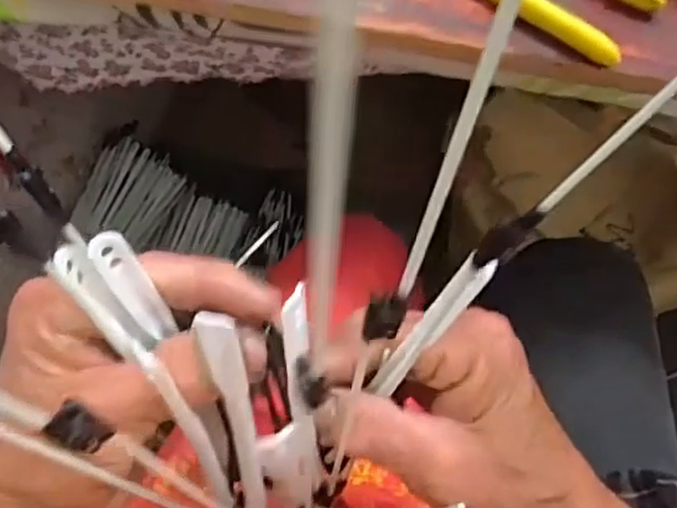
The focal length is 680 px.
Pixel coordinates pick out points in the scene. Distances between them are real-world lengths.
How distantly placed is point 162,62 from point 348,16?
0.279 meters

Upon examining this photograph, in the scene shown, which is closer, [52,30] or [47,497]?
[47,497]

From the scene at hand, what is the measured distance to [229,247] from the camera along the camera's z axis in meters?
1.030

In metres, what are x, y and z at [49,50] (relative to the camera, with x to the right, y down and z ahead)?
(-0.248, -0.175, 0.576)

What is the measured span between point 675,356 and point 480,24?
1.457m

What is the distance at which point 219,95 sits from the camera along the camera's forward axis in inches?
44.35

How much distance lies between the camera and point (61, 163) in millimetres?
932

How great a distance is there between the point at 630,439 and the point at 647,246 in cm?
41.9

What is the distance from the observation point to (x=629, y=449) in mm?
469

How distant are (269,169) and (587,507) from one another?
973mm

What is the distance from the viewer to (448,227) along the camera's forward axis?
1045 mm

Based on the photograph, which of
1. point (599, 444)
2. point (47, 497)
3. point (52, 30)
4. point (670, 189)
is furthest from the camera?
point (670, 189)

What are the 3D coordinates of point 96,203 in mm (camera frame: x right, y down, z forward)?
(-340, -72, 961)

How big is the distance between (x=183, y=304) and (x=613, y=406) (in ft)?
1.169

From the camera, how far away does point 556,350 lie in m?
0.489

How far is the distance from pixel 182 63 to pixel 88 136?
1.380ft

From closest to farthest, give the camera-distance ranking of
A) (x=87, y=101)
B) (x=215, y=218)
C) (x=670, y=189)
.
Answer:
(x=670, y=189)
(x=87, y=101)
(x=215, y=218)

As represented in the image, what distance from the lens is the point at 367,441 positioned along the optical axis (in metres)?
0.251

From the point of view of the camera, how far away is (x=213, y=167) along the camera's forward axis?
117.0 cm

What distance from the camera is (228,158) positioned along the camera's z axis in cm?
116.9

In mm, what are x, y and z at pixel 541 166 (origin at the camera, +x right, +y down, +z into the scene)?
(259, -112, 852)

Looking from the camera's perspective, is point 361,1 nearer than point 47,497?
No

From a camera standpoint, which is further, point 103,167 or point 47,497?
point 103,167
